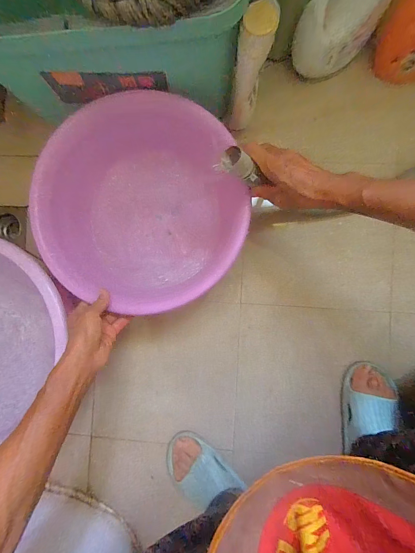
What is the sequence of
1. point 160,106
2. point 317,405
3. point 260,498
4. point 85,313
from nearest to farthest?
point 260,498, point 85,313, point 160,106, point 317,405

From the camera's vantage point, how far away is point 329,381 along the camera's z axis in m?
0.521

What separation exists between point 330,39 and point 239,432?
0.756 m

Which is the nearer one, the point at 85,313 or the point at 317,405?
the point at 85,313

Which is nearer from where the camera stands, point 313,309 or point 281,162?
point 281,162

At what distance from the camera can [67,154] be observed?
460 mm

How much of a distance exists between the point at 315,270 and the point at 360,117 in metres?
0.395

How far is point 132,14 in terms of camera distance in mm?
294

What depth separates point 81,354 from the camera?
335mm

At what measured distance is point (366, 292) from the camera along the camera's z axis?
52.4cm

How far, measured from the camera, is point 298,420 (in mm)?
518

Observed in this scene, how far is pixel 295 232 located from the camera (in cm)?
53.0

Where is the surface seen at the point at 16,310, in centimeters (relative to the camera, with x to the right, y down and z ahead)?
(-33.6, 5.9, 45.0)

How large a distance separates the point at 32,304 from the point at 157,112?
1.343ft

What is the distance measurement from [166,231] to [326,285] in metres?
0.355

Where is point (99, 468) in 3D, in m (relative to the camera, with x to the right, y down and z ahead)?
(-0.231, 0.411, 0.547)

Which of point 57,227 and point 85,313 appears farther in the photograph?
point 57,227

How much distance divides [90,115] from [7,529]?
1.833 feet

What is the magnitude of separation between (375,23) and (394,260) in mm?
439

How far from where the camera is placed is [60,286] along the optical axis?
43.0cm

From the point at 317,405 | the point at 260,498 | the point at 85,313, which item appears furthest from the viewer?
the point at 317,405

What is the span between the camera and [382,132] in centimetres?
61.7

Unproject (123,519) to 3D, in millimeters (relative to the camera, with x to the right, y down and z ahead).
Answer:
(-176, 508, 535)
